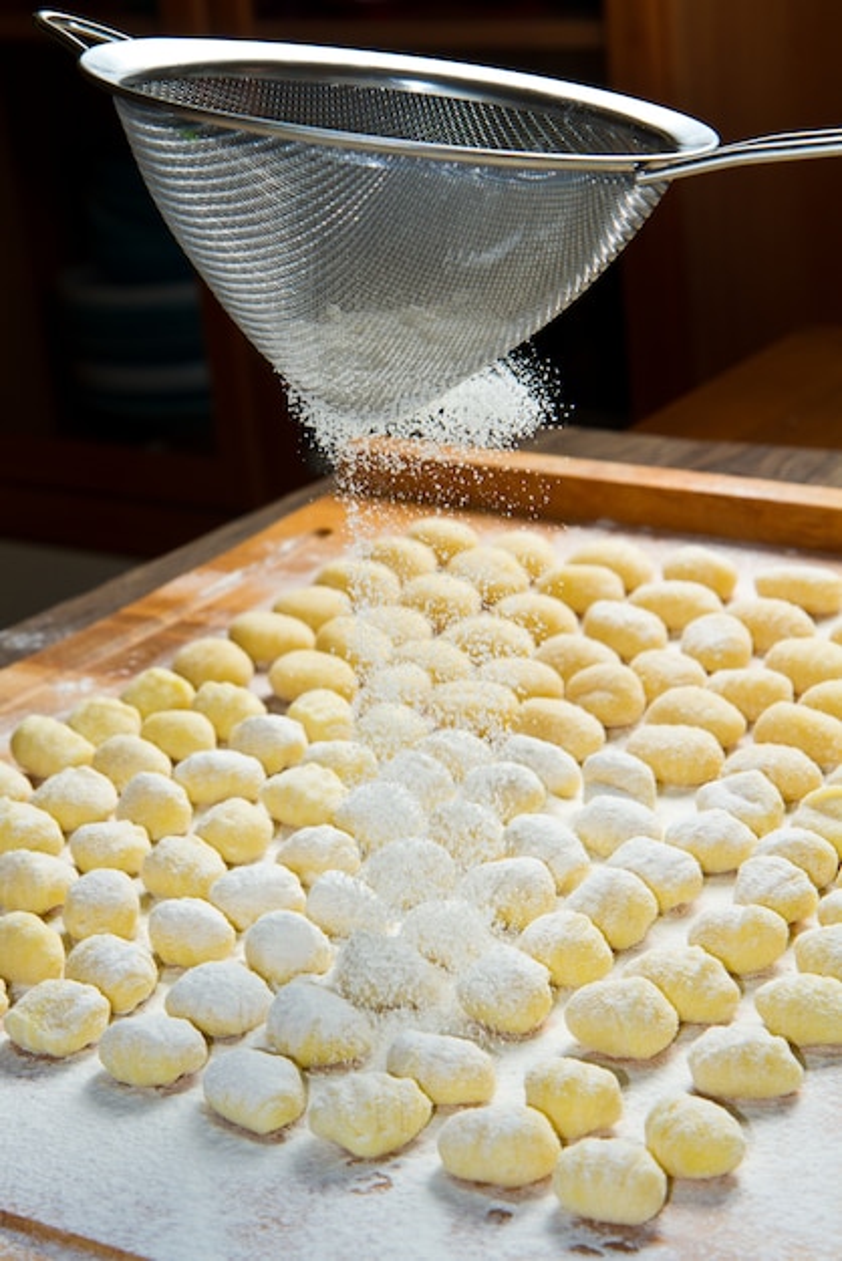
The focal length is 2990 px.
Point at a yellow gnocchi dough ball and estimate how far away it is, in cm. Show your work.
Pixel: (498, 1145)
Endpoints: (438, 1143), (560, 1147)
Apparent size = √((560 - 438)² + (1147 - 1143)²) = 122 px
Actual size ≈ 2.7 cm
Depth = focal length × actual size / apparent size = 2990 × 2.7 / 122 = 66.2 cm
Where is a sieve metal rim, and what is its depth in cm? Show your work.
Pixel: (389, 73)
Endpoints: (81, 55), (716, 139)
Apparent size = √((716 - 81)² + (139 - 55)²) = 641 px
Actual size ≈ 16.4 cm
Depth = focal length × actual size / apparent size = 2990 × 16.4 / 641 = 76.5 cm
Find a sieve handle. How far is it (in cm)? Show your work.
Pixel: (77, 31)
Endpoints: (35, 19), (129, 37)
Apparent size = √((129 - 35)² + (37 - 19)²) = 96 px
Actual size ≈ 2.4 cm
Depth = focal length × actual size / apparent size = 2990 × 2.4 / 96 = 74.8 cm
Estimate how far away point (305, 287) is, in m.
0.752
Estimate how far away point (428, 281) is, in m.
0.750
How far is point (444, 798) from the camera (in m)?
0.811
